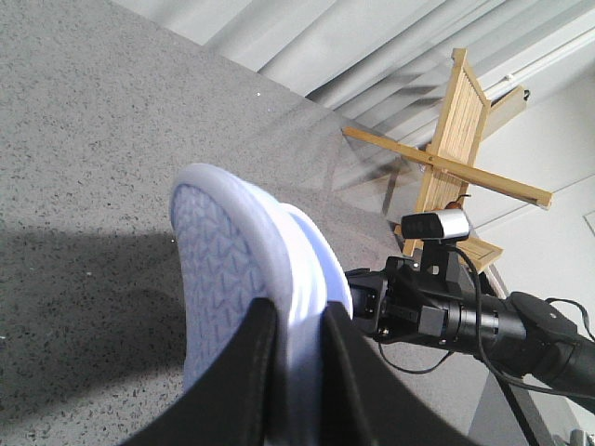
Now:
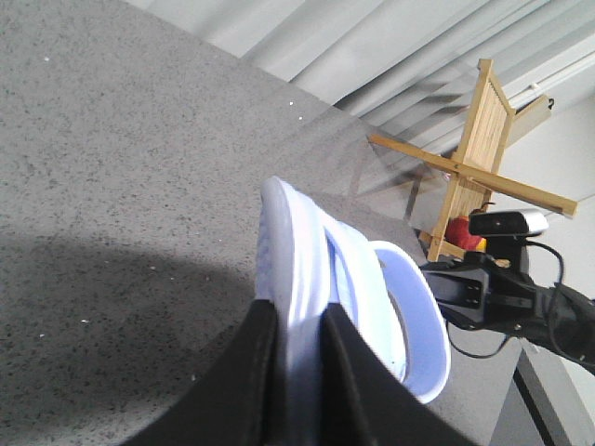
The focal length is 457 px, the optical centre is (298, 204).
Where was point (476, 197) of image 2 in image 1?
[452, 189]
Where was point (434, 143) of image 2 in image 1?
[411, 136]
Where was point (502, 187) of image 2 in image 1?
[477, 179]
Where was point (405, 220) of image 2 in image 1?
[382, 214]
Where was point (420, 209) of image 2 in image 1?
[397, 202]
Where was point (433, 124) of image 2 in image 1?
[410, 116]
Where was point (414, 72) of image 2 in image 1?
[388, 62]
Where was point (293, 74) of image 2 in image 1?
[261, 64]
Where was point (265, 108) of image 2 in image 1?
[229, 98]
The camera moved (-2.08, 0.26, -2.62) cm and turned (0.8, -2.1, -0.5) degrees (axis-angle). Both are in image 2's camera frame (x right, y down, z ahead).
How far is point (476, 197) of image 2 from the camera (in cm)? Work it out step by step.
Match in image 1: (452, 189)
Lens distortion: small
Without the rotation = (452, 189) rotated by (-0.8, 2.1, 0.5) degrees = (471, 197)
Disparity in x = 471 - 476 = -5 px, too small to triangulate
Estimated depth ~ 112.1 cm
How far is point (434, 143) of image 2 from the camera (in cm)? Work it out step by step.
Match in image 1: (411, 136)
Lens distortion: small
Without the rotation = (411, 136) rotated by (-0.8, 2.1, 0.5) degrees = (429, 143)
Disparity in x = 429 - 434 = -5 px, too small to triangulate
Estimated depth ~ 145.2 cm
